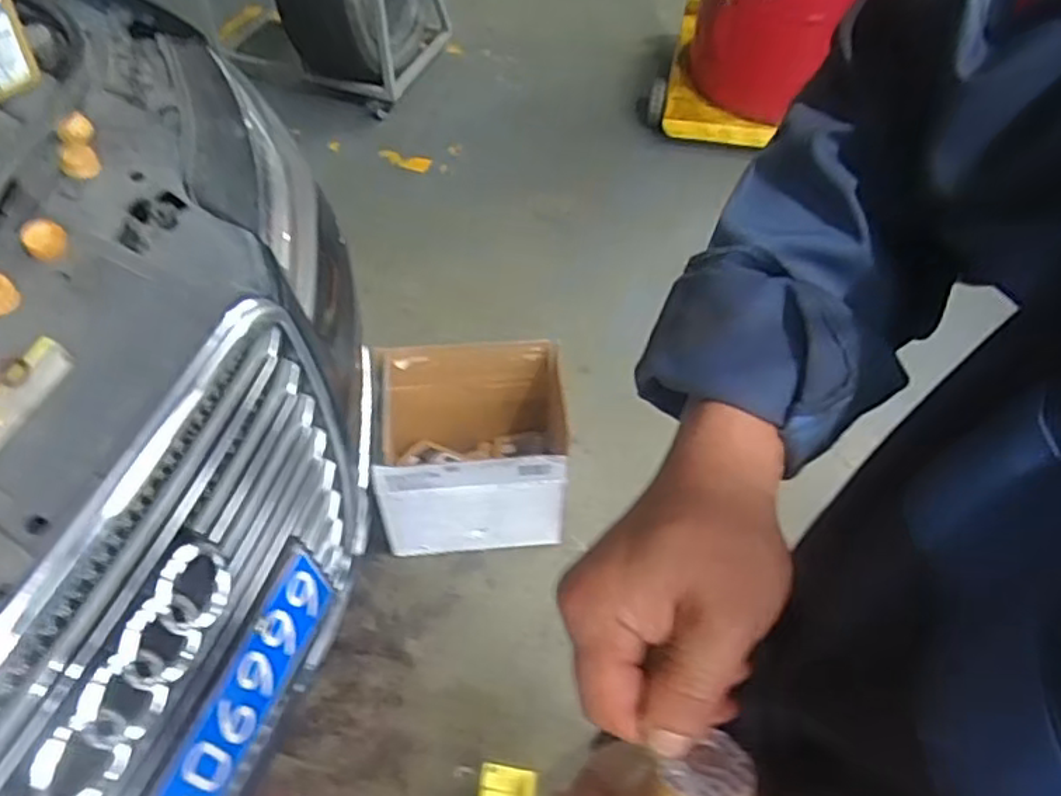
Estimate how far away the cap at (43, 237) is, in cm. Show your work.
Edge pixels: (19, 240), (68, 240)
True size: about 5.4 cm
Apparent size = 68 - 19 = 49 px
Focal length: about 780 px
Depth = focal length * true size / apparent size = 780 * 5.4 / 49 = 86.0 cm
